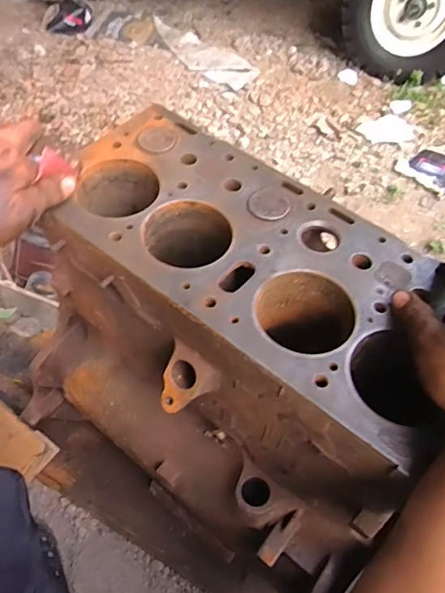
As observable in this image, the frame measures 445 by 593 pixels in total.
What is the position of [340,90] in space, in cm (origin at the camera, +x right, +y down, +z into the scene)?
(60.9, -105.1, 253.0)

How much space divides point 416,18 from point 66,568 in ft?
8.794

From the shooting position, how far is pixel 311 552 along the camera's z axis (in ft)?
1.553

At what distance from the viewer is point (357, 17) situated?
95.54 inches

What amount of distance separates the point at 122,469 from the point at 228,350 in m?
0.469

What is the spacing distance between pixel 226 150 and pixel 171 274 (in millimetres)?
163

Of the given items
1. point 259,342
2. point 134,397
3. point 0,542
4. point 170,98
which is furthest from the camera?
point 170,98

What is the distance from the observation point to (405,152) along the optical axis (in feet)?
7.242

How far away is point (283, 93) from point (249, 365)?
245.1cm

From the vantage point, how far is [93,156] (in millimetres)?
459

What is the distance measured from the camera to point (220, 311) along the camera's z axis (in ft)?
1.188

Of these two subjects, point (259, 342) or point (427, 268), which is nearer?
point (259, 342)

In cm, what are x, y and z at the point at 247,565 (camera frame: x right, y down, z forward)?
(3.8, 40.2, 63.8)

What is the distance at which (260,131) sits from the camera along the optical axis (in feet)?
7.754

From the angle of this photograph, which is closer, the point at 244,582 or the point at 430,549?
the point at 430,549

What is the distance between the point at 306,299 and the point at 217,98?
233.4 centimetres

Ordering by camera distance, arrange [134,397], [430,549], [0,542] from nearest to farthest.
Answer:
[430,549], [0,542], [134,397]

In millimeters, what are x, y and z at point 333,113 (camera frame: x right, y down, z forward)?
(550, -899, 2419)

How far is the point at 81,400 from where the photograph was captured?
0.629 metres

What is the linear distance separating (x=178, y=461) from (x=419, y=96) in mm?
2491

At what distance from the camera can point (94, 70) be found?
256.8 cm

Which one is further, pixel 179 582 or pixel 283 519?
pixel 179 582

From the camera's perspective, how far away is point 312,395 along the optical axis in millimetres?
321
